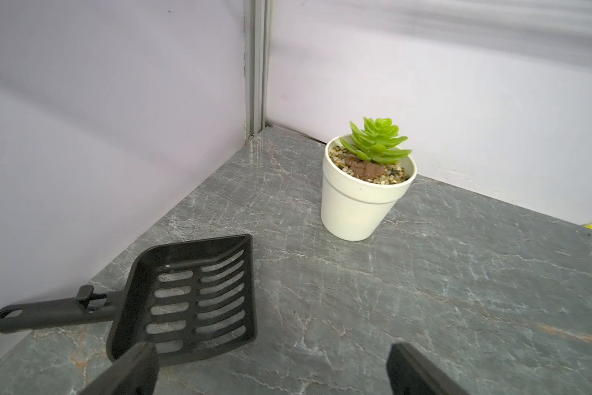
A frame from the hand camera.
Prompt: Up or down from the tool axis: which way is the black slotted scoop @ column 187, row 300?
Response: Down.

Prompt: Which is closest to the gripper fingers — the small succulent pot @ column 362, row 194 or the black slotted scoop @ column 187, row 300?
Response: The black slotted scoop.

